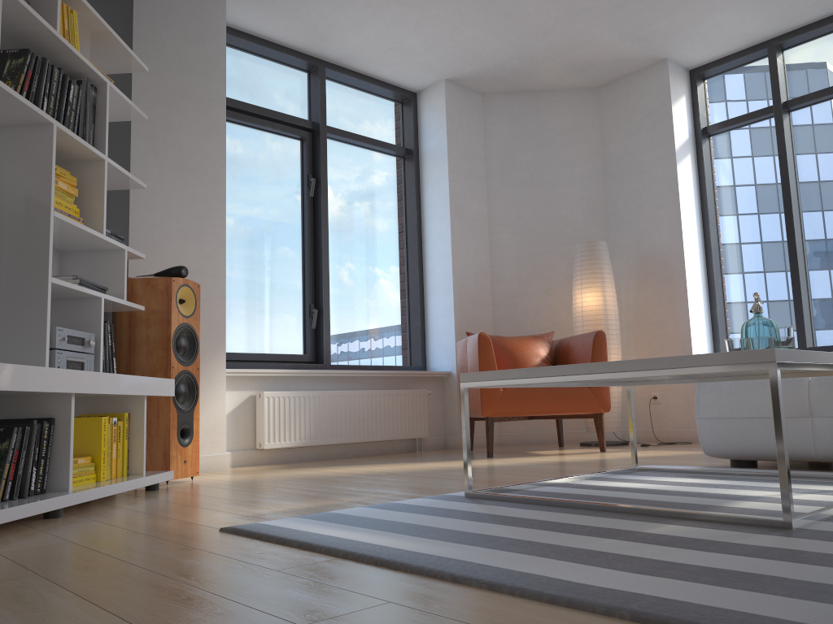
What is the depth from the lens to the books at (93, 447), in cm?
293.5
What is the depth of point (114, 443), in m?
3.095
